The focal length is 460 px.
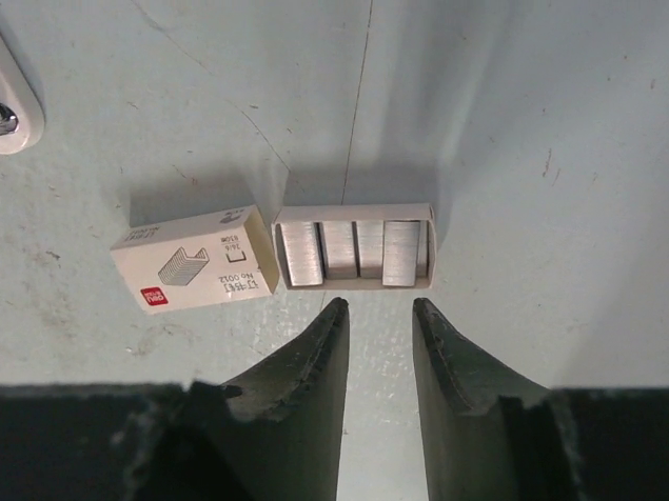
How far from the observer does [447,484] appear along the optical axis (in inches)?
2.73

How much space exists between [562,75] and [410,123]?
0.049 meters

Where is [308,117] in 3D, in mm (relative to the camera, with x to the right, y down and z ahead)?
(-8, -44, 152)

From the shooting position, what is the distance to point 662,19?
0.121 metres

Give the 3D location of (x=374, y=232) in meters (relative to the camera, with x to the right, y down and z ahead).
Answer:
(0.015, -0.007, 0.163)

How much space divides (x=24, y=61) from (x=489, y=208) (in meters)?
0.162

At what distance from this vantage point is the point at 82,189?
0.179 meters

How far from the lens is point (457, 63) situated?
0.136m

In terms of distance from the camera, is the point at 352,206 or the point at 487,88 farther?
the point at 352,206

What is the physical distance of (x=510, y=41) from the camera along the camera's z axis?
13.1 cm

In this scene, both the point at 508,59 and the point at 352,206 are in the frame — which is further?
the point at 352,206

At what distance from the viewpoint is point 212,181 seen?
0.555ft

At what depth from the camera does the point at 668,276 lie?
0.163 metres

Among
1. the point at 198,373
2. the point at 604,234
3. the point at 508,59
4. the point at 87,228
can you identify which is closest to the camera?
the point at 508,59

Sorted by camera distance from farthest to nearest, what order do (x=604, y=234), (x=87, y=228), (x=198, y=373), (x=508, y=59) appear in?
(x=198, y=373)
(x=87, y=228)
(x=604, y=234)
(x=508, y=59)

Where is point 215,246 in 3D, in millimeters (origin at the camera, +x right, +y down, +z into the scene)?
(-41, -1, 164)

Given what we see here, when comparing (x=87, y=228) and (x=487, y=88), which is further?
(x=87, y=228)

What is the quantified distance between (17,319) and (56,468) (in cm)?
22.5

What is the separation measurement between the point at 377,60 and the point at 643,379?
0.180 m

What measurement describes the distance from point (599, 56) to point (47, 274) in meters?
0.225

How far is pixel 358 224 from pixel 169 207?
0.073 m

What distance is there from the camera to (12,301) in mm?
214

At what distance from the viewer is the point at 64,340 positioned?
223 mm
